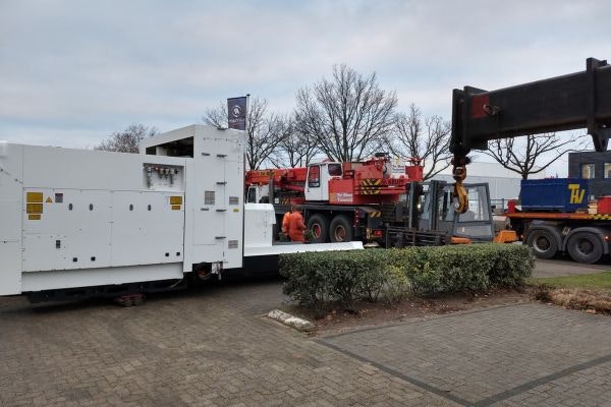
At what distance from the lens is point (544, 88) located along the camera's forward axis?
163 inches

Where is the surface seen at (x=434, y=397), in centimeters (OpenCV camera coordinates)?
(111, 167, 443)

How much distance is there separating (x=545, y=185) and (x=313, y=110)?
22134 mm

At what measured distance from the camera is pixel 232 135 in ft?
28.4

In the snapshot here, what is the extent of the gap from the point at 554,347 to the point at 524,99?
322 cm

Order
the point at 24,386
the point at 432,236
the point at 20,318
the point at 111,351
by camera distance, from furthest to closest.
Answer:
the point at 432,236
the point at 20,318
the point at 111,351
the point at 24,386

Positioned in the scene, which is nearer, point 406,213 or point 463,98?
point 463,98

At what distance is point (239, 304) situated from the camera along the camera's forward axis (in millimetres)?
8180

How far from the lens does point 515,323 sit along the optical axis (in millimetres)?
7051

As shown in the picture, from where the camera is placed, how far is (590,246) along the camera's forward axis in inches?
617

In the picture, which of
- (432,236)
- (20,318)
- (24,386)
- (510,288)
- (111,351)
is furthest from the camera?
(432,236)

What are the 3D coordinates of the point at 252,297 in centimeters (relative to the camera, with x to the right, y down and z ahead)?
(-91, 160, 877)

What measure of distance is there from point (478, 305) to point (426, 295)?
0.81m

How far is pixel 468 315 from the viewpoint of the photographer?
741 cm

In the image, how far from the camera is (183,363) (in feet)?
17.1

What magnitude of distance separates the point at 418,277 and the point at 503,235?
1037cm

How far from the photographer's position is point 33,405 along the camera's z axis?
421 centimetres

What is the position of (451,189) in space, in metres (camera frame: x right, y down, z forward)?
(3.98, -0.37, 14.06)

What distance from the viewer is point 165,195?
7957 mm

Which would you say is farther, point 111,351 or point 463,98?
point 111,351

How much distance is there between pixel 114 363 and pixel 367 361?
256 cm

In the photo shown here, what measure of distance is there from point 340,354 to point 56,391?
9.01 ft
